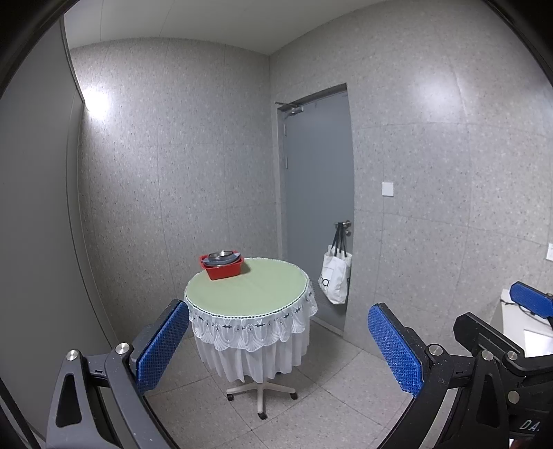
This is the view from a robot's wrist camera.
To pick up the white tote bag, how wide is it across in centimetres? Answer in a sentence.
That'd be about 22 cm.

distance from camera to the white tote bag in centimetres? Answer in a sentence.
The white tote bag sits about 164 cm away.

